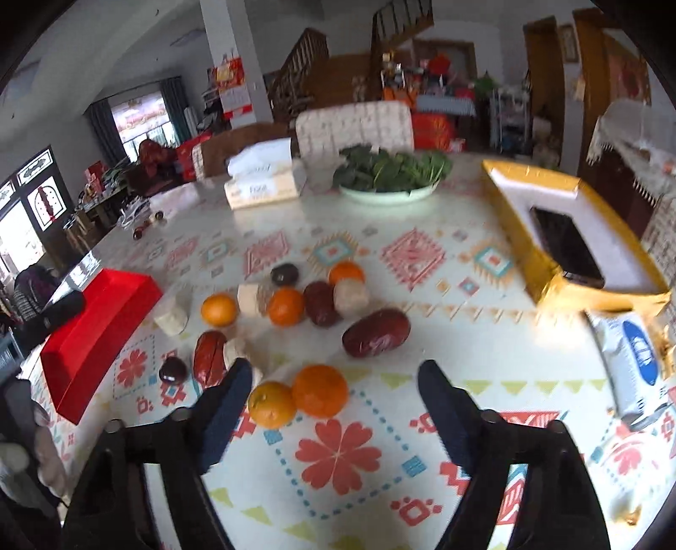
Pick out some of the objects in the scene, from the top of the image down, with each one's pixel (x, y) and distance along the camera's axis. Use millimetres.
patterned fabric chair: [322, 133], 797 mm
green leafy vegetable: [363, 169], 367 mm
white plate: [370, 198], 359 mm
orange fruit: [342, 270], 232 mm
dark brown round fruit: [287, 274], 255 mm
white cylindrical food piece: [352, 296], 208 mm
red date: [318, 296], 216 mm
white cylindrical food piece: [253, 299], 224 mm
orange fruit: [285, 308], 210 mm
orange fruit: [221, 309], 226 mm
white cylindrical food piece: [168, 314], 230 mm
red date: [383, 330], 178 mm
red date: [209, 369], 187 mm
dark brown round fruit: [173, 371], 189 mm
orange fruit: [320, 391], 150 mm
orange fruit: [271, 405], 153 mm

